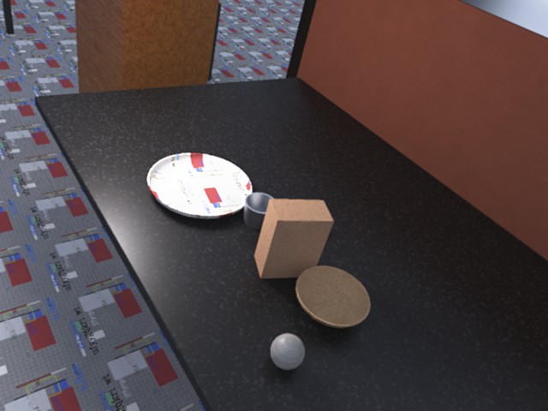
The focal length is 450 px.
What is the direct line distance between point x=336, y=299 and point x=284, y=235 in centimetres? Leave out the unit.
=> 17.6
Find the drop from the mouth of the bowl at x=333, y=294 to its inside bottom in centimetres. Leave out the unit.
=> 3.7
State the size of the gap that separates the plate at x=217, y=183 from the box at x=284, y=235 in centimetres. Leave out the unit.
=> 11.4
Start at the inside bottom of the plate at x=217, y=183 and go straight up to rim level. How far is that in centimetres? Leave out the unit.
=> 2.1
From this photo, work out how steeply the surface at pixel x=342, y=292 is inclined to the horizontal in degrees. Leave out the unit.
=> 36
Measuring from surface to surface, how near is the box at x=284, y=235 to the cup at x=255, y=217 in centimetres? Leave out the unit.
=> 7.4
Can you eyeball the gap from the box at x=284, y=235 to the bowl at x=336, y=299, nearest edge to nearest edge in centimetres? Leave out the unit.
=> 0.6
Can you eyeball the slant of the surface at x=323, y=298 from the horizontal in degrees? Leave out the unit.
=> 1
